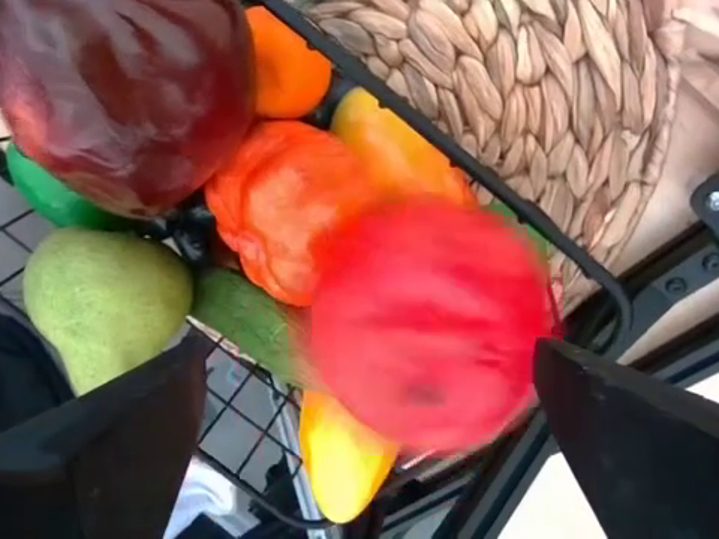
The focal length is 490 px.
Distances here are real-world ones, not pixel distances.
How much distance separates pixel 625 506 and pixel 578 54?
0.714 feet

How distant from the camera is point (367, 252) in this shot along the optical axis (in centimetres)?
14.2

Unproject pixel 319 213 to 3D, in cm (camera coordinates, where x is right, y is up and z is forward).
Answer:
(-1.4, 2.0, 17.1)

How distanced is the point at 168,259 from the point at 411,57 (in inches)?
6.35

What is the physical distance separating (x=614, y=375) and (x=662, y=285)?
0.215m

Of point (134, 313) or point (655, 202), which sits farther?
point (655, 202)

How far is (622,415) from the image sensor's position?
0.267 ft

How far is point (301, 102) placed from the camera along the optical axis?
0.697ft

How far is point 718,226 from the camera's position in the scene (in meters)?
0.247

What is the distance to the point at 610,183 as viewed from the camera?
10.27 inches

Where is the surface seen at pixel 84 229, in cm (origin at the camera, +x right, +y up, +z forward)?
(-12.6, 1.8, 21.4)

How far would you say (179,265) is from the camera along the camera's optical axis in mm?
222

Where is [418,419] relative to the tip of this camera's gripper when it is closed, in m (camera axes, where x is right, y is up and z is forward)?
(0.013, -0.024, 0.031)

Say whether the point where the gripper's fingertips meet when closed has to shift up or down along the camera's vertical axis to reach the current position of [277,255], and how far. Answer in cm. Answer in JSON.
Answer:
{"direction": "up", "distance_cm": 2.5}

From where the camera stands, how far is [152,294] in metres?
0.210

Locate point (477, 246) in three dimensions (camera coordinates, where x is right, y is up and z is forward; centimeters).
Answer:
(3.3, 0.6, 14.0)

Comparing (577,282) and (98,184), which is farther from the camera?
(577,282)

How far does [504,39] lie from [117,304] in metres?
0.220

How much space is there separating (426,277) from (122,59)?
0.104m

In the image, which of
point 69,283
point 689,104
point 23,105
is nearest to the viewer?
point 23,105

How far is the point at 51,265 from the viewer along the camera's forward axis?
0.205 metres

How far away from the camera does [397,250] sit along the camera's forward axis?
139 mm

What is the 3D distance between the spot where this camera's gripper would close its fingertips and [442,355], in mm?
33

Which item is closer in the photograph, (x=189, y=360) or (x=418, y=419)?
(x=189, y=360)

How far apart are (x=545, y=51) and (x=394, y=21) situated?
0.249ft

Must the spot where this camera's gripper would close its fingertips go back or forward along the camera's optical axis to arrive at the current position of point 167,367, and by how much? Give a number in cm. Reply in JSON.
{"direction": "back", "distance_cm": 2.3}

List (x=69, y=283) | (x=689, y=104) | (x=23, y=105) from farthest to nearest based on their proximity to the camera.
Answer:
1. (x=689, y=104)
2. (x=69, y=283)
3. (x=23, y=105)
